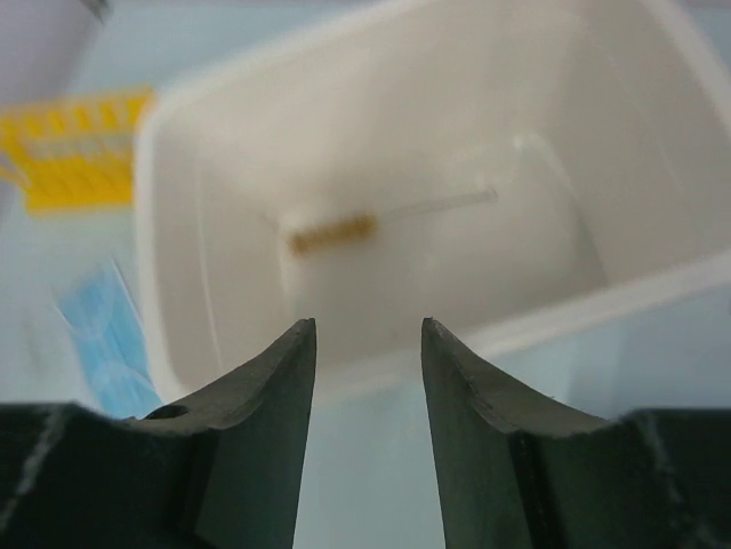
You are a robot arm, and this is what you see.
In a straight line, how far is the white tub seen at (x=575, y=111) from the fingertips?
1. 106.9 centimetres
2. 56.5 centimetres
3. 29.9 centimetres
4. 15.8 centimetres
3.
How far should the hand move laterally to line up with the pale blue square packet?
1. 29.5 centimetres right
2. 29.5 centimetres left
2.
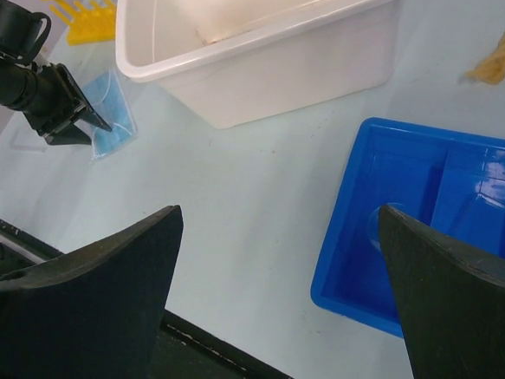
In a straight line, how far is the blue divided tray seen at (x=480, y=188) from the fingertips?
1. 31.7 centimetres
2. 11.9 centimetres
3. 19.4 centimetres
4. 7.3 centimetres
1.
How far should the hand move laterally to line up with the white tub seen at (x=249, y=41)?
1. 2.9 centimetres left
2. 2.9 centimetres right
1.
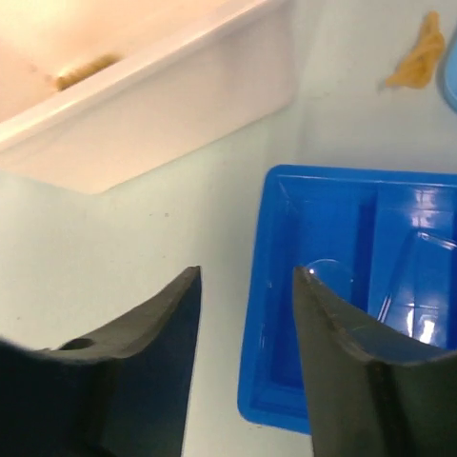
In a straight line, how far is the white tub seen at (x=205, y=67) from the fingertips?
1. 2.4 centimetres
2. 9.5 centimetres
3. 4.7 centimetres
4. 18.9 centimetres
4.
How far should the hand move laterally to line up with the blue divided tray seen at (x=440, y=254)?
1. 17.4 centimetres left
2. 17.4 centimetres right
2.
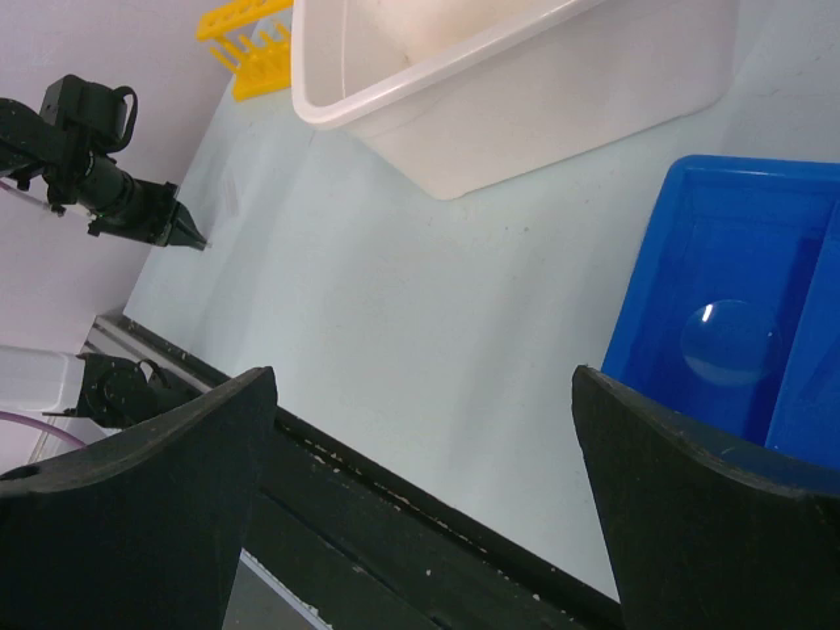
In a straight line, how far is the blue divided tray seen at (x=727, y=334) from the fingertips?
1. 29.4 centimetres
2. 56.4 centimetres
1.
